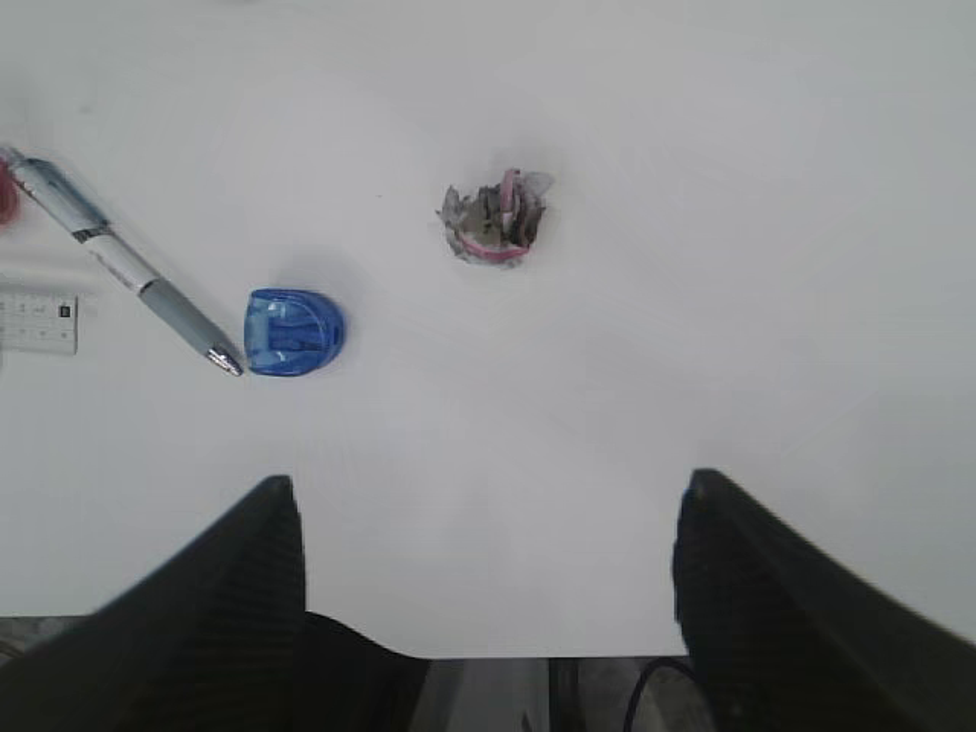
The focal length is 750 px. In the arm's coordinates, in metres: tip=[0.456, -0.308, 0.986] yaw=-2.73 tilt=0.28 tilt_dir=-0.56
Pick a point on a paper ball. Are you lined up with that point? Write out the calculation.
Paper ball: pixel (496, 218)
Going straight down, the gripper lands at: (551, 308)
Error right in the picture ~ -0.019 m
Error up in the picture ~ 0.038 m
Picture right, in the arm's axes = (cos(yaw), sin(yaw)) = (cos(-2.73), sin(-2.73)) = (-0.916, -0.400)
Picture up, in the arm's axes = (-sin(yaw), cos(yaw)) = (0.400, -0.916)
Move = error right * picture right + error up * picture up = -0.019 * (-0.916, -0.400) + 0.038 * (0.400, -0.916) = (0.033, -0.027) m
New position = tip + move = (0.456, -0.308) + (0.033, -0.027) = (0.489, -0.335) m
Length of the move = sqrt(0.033**2 + (-0.027)**2) = 0.043 m
Lined up (within 0.02 m)? 0.043 >= 0.02, so no
